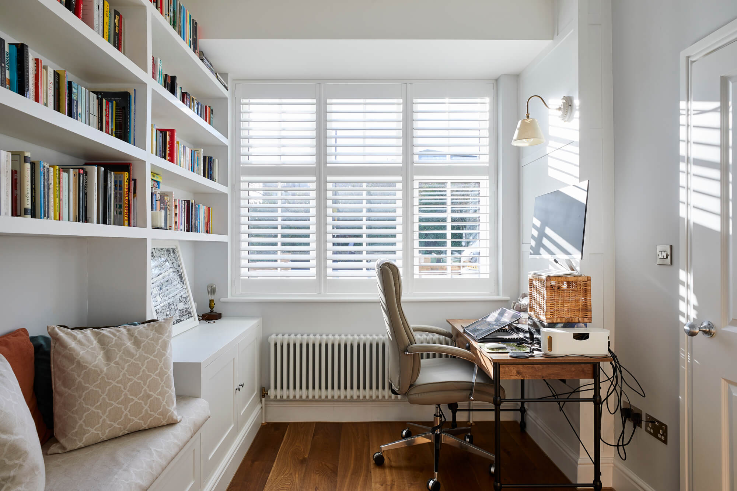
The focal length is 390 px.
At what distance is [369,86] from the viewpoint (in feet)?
10.1

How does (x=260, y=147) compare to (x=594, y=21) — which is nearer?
(x=594, y=21)

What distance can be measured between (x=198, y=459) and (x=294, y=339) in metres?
1.14

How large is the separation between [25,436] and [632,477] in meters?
2.57

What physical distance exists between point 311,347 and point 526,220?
6.04 feet

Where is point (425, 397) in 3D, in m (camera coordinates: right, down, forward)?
(0.31, 0.84, 2.14)

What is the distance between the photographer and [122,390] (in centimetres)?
141

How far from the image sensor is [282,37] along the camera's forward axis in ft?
8.23

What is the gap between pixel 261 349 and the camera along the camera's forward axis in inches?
116

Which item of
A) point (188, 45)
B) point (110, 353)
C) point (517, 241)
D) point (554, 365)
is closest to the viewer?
point (110, 353)

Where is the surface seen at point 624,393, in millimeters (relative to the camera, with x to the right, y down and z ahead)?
(1364, 790, 2070)

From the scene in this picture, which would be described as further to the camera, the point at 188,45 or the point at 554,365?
the point at 188,45

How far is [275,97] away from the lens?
3.08m

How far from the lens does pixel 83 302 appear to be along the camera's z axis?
1.86 meters

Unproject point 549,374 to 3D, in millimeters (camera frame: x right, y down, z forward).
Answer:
(865, 616, 1854)

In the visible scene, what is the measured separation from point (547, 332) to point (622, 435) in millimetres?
828

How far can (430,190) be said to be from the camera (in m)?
3.08

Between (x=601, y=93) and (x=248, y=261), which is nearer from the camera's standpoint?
(x=601, y=93)

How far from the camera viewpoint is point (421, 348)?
2.11 meters

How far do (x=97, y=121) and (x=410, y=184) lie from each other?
2059mm

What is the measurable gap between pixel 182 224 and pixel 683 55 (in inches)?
106

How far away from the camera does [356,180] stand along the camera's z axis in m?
3.06

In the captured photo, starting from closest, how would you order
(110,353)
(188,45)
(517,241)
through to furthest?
(110,353), (188,45), (517,241)
